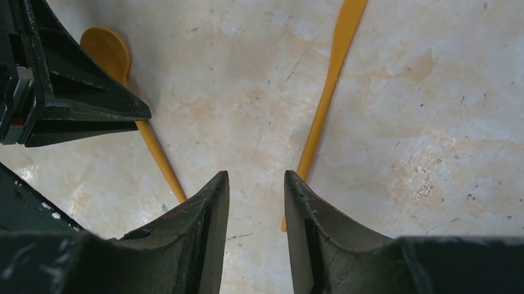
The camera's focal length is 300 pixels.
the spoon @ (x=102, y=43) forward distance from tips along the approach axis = 14.0 centimetres
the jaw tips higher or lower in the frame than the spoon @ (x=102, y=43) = Lower
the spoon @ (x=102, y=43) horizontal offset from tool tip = Left: 13.3 centimetres
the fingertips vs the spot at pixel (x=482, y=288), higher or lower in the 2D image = Higher
